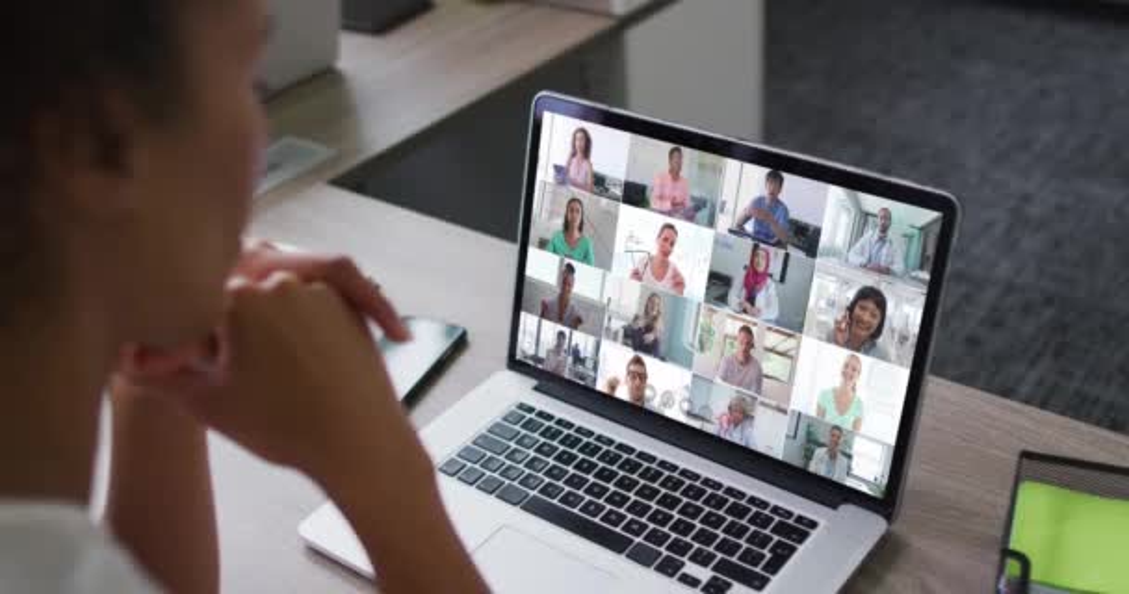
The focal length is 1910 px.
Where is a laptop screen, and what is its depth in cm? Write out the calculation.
Position in the image: (726, 294)
Opposite edges: (530, 205), (908, 379)
Size in the image = √((908 - 530)² + (379 - 205)²) = 416 px
Real size ≈ 31.4 cm
Depth = focal length · real size / size in the image = 1910 · 31.4 / 416 = 144.2 cm
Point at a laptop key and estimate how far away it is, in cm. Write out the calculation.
Position in the image: (578, 524)
Opposite edges: (526, 502), (628, 546)
Size in the image = √((628 - 526)² + (546 - 502)²) = 111 px
Real size ≈ 8.2 cm
Depth = focal length · real size / size in the image = 1910 · 8.2 / 111 = 141.1 cm
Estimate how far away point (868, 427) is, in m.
1.393
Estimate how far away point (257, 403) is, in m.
1.199
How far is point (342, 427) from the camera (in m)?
1.196
